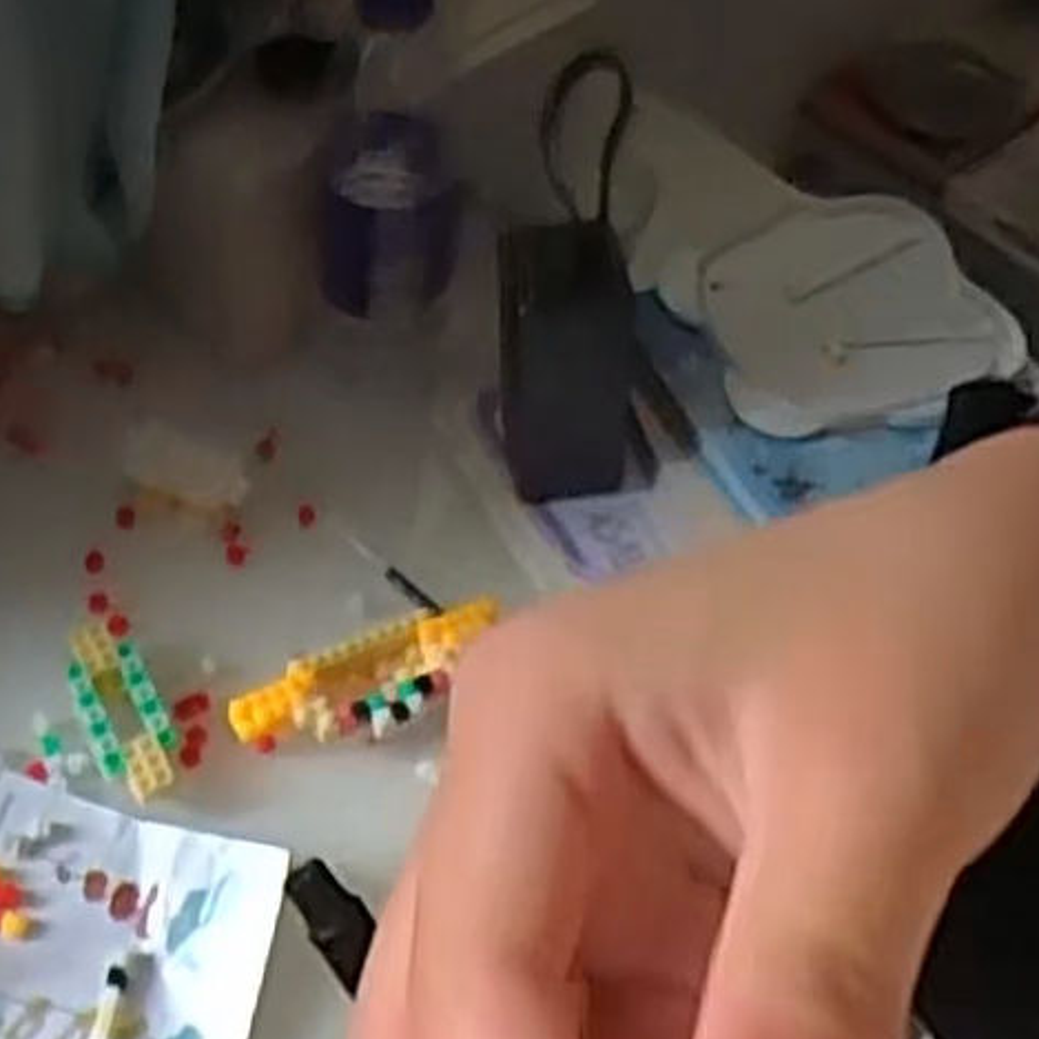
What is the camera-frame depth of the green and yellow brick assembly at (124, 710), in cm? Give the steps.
Opposite edges: (79, 625), (159, 794)
Physical span parallel to the image plane ≈ 7.2 cm
Span in the image = sqrt((159 - 79)^2 + (794 - 625)^2) = 187 px
Focal length ≈ 1480 px
Depth = focal length * physical span / span in the image = 1480 * 7.2 / 187 = 57.0 cm
